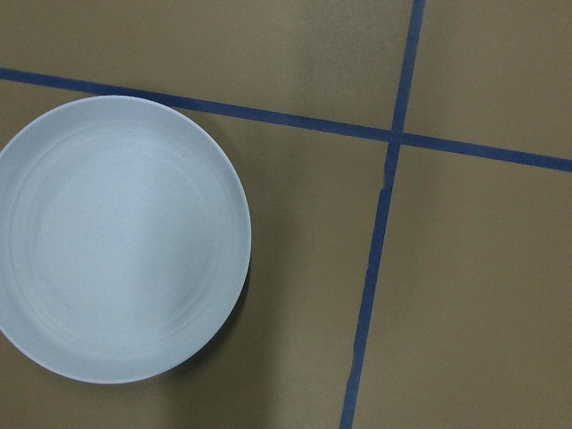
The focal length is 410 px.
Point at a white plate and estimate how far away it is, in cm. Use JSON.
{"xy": [126, 219], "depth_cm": 35.0}
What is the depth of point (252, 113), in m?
0.355
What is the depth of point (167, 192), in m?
0.349
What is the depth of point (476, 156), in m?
0.346
